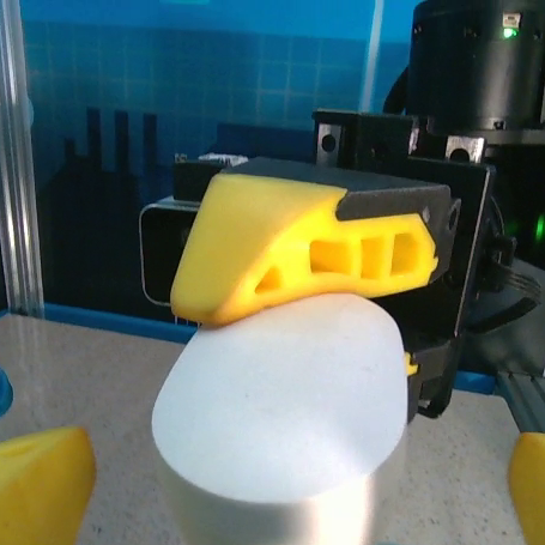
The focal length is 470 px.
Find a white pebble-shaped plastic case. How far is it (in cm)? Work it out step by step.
Pixel: (282, 410)
Endpoints: (153, 434), (404, 434)
Span in pixels = 404 - 153 = 251 px
Actual span ~ 3.6 cm
Distance = focal length * actual span / span in pixels = 470 * 3.6 / 251 = 6.7 cm
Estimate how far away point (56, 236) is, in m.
0.72
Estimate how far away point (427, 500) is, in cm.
39.8
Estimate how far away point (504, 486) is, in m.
0.42
